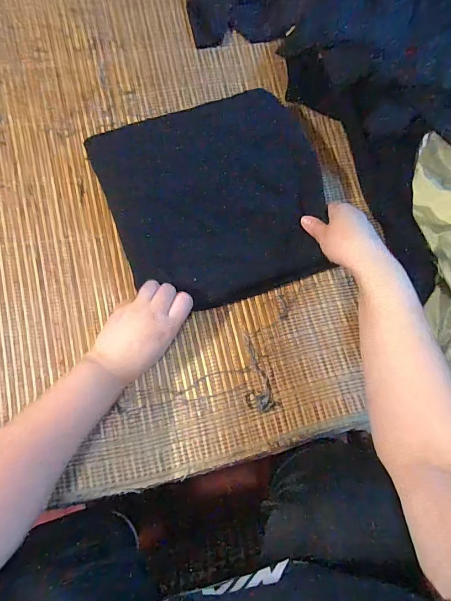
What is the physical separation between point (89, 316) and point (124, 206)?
0.14m

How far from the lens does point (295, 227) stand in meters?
0.44

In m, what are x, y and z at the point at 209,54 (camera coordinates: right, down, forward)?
(-0.022, -0.341, 0.480)

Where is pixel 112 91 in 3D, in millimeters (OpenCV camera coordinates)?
(-149, -276, 456)

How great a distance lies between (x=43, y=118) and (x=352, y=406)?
51.8 centimetres

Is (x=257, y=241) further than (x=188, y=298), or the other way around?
(x=257, y=241)

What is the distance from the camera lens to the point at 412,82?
452 millimetres

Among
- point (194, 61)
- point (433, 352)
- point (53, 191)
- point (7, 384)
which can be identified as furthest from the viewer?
point (194, 61)

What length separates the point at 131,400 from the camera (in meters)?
0.39

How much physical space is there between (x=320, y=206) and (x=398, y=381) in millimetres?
227

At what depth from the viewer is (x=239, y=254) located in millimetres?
426

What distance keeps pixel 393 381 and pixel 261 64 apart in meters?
0.46

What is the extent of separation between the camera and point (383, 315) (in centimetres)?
33.5

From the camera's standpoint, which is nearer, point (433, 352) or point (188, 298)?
point (433, 352)

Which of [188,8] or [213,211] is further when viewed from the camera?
[188,8]

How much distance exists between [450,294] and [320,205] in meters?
0.19

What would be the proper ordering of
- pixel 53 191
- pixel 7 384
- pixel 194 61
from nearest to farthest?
pixel 7 384 → pixel 53 191 → pixel 194 61

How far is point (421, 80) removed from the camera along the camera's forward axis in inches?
17.63

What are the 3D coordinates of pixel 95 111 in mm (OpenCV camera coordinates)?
(-170, -247, 450)

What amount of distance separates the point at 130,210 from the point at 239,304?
0.18 metres

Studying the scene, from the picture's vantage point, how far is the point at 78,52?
17.92 inches

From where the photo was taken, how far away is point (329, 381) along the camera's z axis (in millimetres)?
405

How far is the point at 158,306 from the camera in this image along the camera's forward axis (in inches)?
14.35
